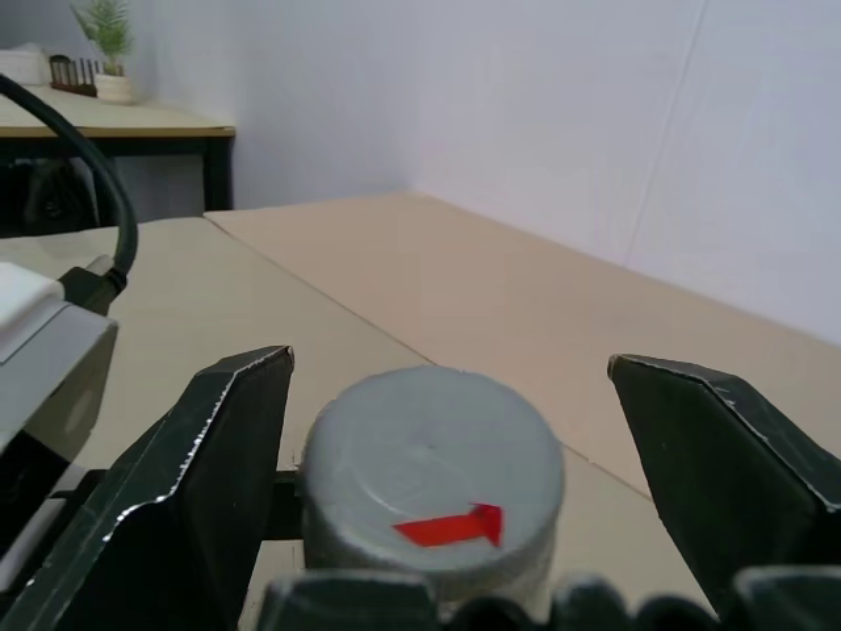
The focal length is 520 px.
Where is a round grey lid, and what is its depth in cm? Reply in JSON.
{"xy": [422, 443], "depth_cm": 7.9}
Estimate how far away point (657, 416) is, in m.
0.086
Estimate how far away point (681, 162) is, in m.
0.609
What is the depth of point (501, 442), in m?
0.086
